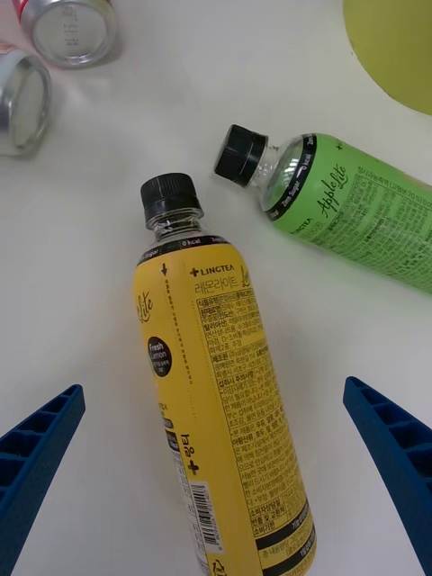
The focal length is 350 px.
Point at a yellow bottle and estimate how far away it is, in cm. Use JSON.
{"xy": [221, 387], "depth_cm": 16.0}
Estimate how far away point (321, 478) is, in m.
0.235
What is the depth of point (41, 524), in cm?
19.0
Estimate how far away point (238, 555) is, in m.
0.156
